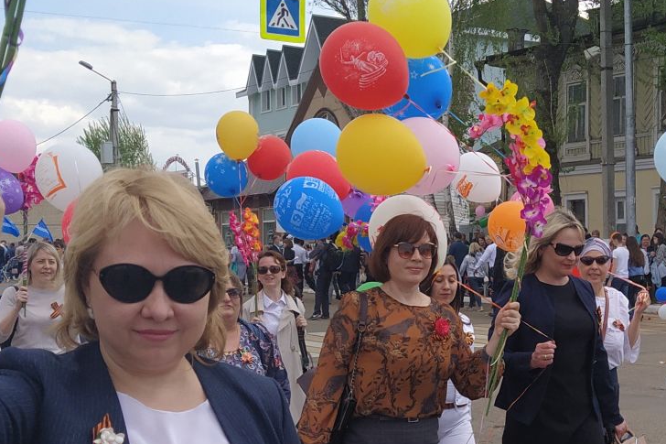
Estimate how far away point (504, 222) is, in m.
6.707
